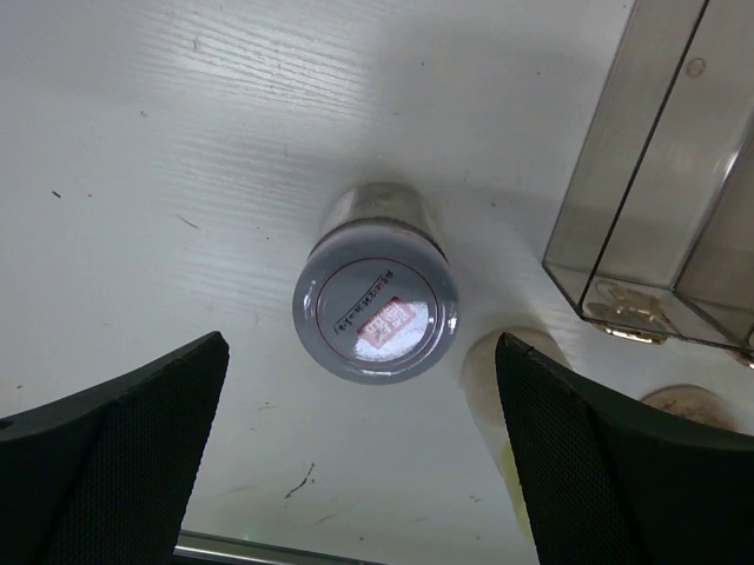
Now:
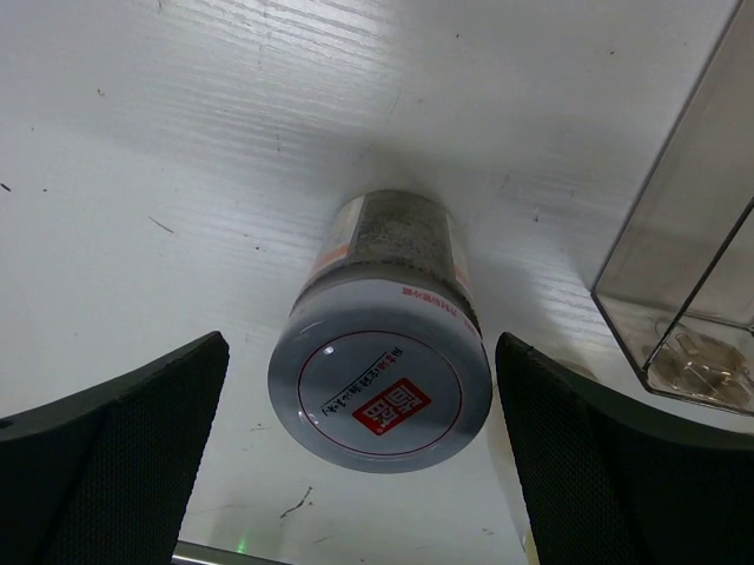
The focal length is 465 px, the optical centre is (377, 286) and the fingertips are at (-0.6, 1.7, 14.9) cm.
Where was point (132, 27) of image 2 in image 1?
[169, 63]
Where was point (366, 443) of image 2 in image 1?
[368, 354]
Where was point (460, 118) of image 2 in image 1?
[427, 125]
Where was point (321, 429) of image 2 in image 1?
[333, 346]
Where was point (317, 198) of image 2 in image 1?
[317, 192]
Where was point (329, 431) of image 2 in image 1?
[339, 347]
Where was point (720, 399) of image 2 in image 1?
[639, 325]
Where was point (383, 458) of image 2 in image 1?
[380, 369]
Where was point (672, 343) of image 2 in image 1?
[605, 294]
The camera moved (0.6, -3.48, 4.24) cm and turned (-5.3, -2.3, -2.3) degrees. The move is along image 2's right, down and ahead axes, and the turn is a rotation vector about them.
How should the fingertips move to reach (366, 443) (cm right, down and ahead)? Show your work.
Same point in image 1: (368, 354)
Lens distortion: small
Corrected for the turn = (368, 354) rotated by (5.3, 2.3, 2.3) degrees = (385, 310)
Disparity in y = 310 - 443 = -133 px
Pixels from centre = 310 - 286 = 24 px
Depth = (focal length * move down - pixels from centre * move ahead) / disparity = (465 * (-3.48) - 24 * 4.24) / (-133) = (-1618.2 - 101.76) / (-133) = -1719.96 / (-133) = 12.9 cm
Right of the camera = (x - centre x) * depth / focal length = (366 - 377) * 12.9 / 465 = -0.3 cm
Down from the camera = (y - centre y) * depth / focal length = (443 - 286) * 12.9 / 465 = 4.4 cm
From the fingertips = (right, down, depth) - fingertips = (-0.3, 4.4, 12.9) - (-0.6, 1.7, 14.9) = (0.3, 2.7, -2.0) cm
Between the fingers? maybe
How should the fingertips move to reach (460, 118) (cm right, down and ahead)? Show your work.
Same point in image 1: (427, 125)
Lens distortion: small
Corrected for the turn = (427, 125) rotated by (5.3, 2.3, 2.3) degrees = (456, 77)
Disparity in y = 77 - 118 = -41 px
Pixels from centre = 77 - 286 = -209 px
Depth = (focal length * move down - pixels from centre * move ahead) / disparity = (465 * (-3.48) - (-209) * 4.24) / (-41) = (-1618.2 - (-886.16)) / (-41) = -732.04 / (-41) = 17.9 cm
Right of the camera = (x - centre x) * depth / focal length = (460 - 377) * 17.9 / 465 = 3.2 cm
Down from the camera = (y - centre y) * depth / focal length = (118 - 286) * 17.9 / 465 = -6.5 cm
From the fingertips = (right, down, depth) - fingertips = (3.2, -6.5, 17.9) - (-0.6, 1.7, 14.9) = (3.8, -8.2, 3.0) cm
Between the fingers? no
